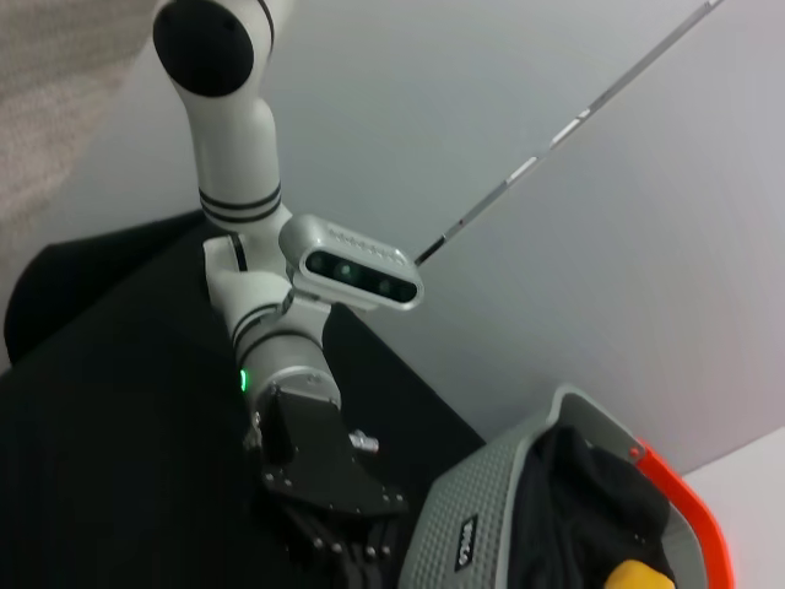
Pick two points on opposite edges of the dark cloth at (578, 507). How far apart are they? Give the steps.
Actual size ~ 13.6 cm
Edges: (514, 507), (669, 507)
Size in the image = 669 - 514 = 155 px
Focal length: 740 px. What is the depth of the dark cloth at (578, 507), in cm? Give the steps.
Distance = focal length * actual size / size in the image = 740 * 13.6 / 155 = 64.9 cm
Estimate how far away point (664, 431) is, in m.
0.837
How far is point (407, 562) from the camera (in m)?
0.710
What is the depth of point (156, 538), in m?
0.578
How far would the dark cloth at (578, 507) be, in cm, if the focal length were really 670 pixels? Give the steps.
Distance = focal length * actual size / size in the image = 670 * 13.6 / 155 = 58.8 cm
